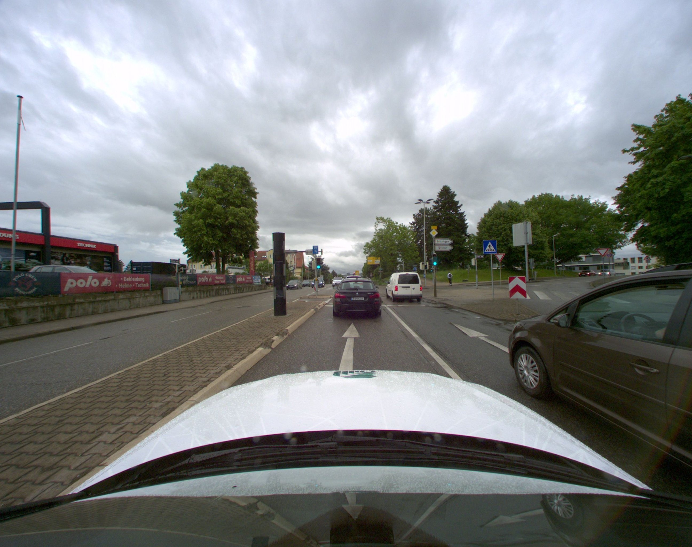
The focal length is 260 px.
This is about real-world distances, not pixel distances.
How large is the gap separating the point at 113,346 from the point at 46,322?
25.8 ft

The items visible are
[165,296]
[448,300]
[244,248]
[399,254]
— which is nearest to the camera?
[448,300]

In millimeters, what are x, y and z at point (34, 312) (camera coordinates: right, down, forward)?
(-12444, 1554, 10179)

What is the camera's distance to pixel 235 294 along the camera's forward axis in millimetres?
26455

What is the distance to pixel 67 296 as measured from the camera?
37.8ft

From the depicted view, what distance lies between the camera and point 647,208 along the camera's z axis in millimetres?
19855

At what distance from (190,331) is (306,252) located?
1255 inches

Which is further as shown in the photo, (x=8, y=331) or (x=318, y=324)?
(x=8, y=331)

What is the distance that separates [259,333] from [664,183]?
26644 millimetres

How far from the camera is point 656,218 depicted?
73.1ft

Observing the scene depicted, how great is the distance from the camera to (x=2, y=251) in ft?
71.7

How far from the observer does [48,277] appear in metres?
10.8

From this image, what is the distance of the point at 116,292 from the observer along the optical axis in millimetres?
14095

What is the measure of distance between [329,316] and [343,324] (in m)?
1.71

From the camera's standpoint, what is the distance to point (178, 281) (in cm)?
1873

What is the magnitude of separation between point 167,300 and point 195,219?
59.3 ft

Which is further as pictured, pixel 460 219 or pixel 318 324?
pixel 460 219

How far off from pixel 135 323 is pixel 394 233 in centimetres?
4492

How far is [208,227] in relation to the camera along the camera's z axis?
32.9m

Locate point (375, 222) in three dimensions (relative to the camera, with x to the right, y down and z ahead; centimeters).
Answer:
(512, -1009, 5299)

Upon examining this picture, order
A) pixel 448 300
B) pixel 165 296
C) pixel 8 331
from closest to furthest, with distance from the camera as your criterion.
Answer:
pixel 8 331
pixel 448 300
pixel 165 296

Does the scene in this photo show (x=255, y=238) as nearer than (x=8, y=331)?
No

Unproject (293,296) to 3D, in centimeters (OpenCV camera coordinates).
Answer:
(-478, 200, 2135)
